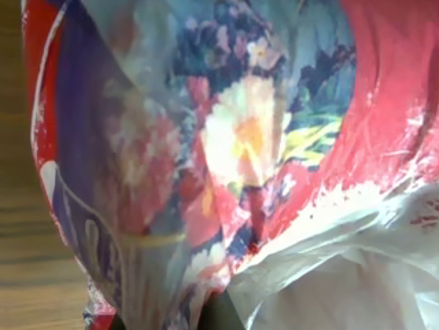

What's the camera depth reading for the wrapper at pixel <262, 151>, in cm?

7.1

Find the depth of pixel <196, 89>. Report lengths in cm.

6.3

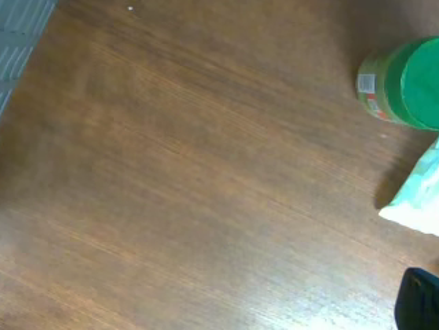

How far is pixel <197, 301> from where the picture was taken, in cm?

42.1

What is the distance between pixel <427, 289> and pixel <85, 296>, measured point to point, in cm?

37.4

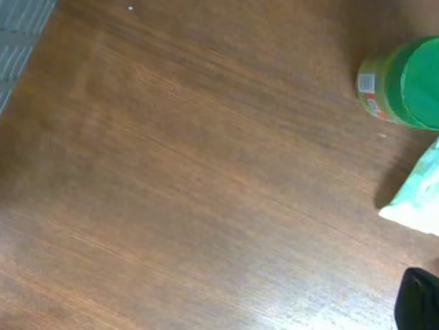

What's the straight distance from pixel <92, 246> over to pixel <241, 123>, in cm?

17.4

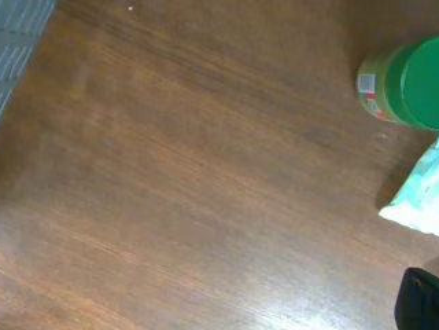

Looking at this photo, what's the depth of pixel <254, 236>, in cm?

41.3

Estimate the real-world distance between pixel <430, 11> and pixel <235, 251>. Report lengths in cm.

26.8

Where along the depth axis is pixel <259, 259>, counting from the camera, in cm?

41.8

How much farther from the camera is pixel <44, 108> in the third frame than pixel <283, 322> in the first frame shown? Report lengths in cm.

25.7

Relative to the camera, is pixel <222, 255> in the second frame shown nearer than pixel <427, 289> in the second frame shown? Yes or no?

no

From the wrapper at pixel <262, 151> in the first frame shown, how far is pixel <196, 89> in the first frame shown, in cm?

1.6

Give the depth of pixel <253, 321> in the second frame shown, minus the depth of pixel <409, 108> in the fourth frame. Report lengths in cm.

11.5

